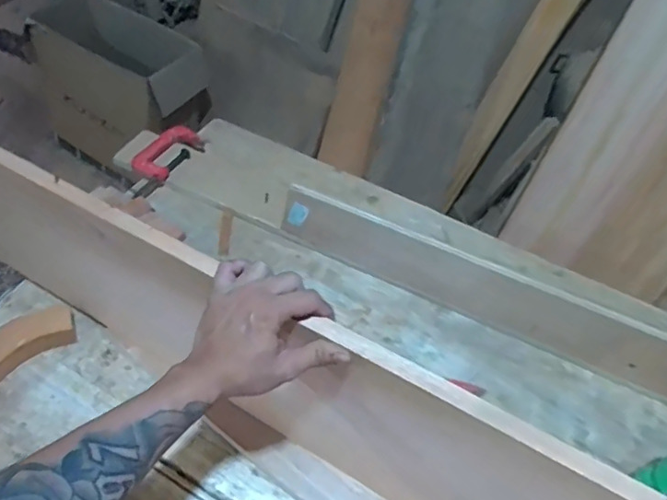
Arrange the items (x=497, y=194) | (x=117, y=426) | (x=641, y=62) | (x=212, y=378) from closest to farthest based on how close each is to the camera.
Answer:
(x=117, y=426) → (x=212, y=378) → (x=641, y=62) → (x=497, y=194)

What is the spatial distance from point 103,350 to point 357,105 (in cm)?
126.1

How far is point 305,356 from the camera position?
0.504 metres

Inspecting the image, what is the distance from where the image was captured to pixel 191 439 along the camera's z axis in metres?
0.724

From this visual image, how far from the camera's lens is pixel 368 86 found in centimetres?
175.8

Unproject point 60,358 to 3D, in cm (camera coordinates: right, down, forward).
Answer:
(-41.9, 16.8, 77.3)

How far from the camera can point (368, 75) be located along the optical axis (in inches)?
68.52

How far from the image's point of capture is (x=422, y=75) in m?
1.722

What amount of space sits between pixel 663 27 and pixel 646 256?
0.633 meters

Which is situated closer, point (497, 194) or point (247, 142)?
point (247, 142)

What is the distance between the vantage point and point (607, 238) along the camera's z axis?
1.753m

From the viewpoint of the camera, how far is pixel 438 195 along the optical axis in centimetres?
202.3

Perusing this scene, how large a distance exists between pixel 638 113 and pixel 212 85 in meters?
1.294

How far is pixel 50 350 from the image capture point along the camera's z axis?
2.517 ft

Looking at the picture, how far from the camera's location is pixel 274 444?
73.9 centimetres

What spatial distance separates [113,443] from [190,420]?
2.80 inches

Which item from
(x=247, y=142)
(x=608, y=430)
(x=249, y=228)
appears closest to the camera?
(x=608, y=430)

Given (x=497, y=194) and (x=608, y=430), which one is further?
(x=497, y=194)

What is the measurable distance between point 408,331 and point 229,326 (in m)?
0.512

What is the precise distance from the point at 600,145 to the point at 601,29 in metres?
0.446

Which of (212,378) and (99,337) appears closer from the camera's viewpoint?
(212,378)

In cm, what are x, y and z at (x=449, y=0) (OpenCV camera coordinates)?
(30.8, -69.6, 158.2)

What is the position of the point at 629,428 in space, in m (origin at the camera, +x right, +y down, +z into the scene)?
(0.437, 0.271, 0.913)
